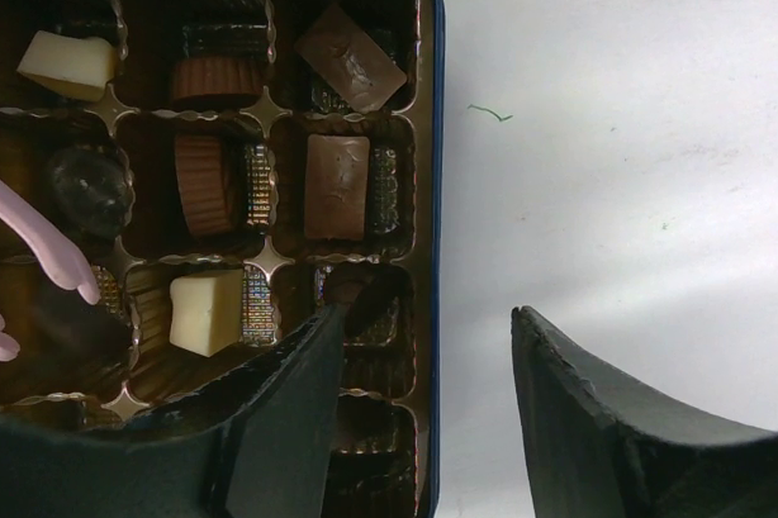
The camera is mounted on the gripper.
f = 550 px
1. how far to the chocolate at x=338, y=50 from the fingertips
Measure in meters. No need to be exact. Format: JSON
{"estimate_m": 0.10}
